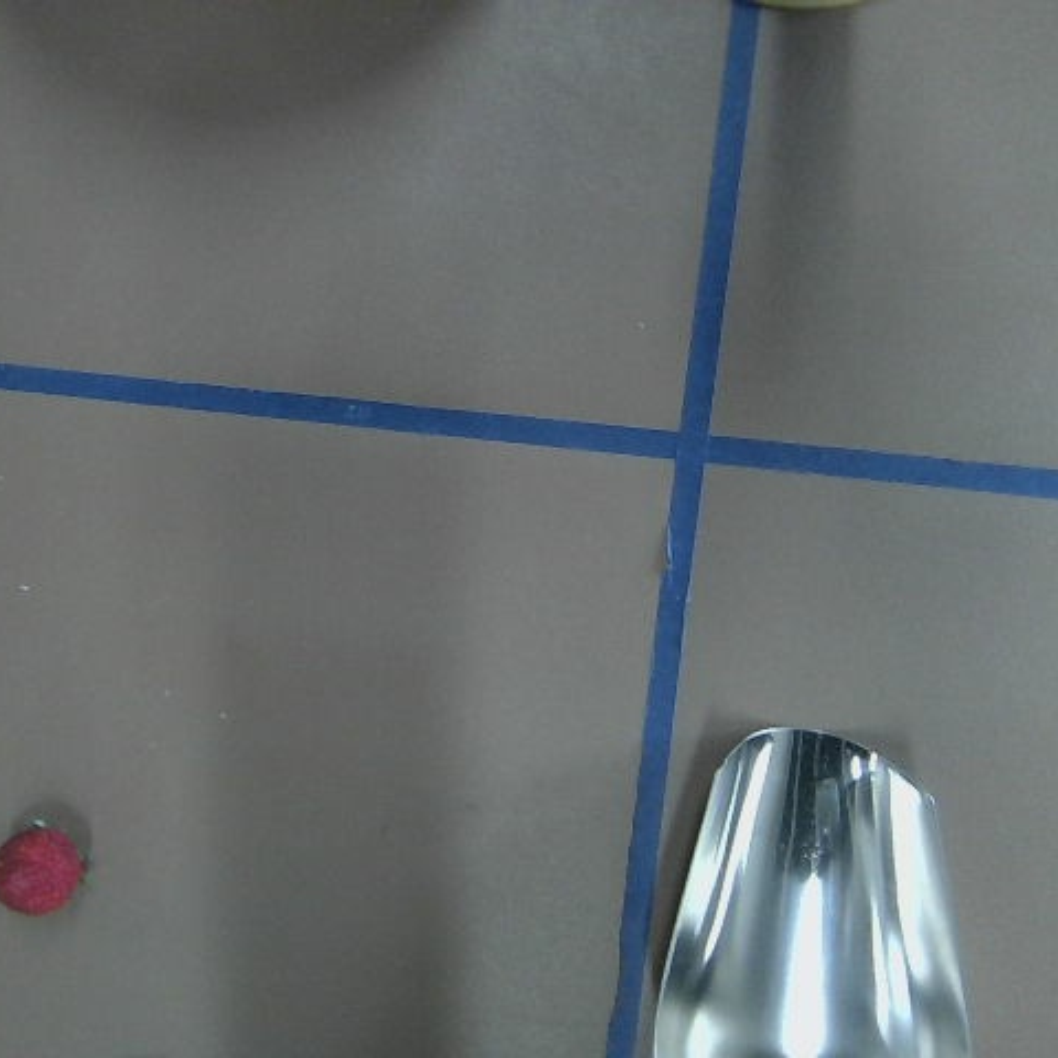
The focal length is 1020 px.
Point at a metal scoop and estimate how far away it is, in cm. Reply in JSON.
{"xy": [814, 948], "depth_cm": 33.4}
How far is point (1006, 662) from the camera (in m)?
0.345
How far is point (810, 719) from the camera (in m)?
0.353
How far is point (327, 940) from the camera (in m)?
0.373
